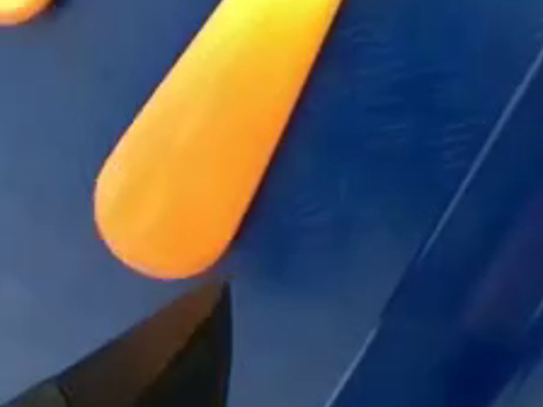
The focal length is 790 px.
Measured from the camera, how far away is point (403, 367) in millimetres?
119

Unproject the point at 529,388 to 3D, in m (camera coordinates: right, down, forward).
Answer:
(0.037, 0.026, 0.108)

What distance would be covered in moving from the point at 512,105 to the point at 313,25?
29 millimetres

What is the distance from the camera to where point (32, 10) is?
11.4 centimetres

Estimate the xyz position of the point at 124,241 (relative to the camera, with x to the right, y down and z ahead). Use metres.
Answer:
(-0.022, 0.006, 0.121)

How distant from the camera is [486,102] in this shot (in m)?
0.106

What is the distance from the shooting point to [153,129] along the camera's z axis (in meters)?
0.115

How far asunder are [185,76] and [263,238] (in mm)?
27

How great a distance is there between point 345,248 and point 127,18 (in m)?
0.046

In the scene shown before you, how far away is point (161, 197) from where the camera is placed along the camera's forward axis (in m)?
0.117

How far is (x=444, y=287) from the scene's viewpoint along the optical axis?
114 mm

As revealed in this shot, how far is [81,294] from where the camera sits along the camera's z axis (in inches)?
5.04

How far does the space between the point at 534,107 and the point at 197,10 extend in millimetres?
49

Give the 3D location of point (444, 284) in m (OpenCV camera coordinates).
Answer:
(0.026, 0.012, 0.114)

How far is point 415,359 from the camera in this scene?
0.118 metres

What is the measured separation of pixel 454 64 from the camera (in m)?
0.105

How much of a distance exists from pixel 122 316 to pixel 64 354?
13mm

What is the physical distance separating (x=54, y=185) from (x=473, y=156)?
0.064m
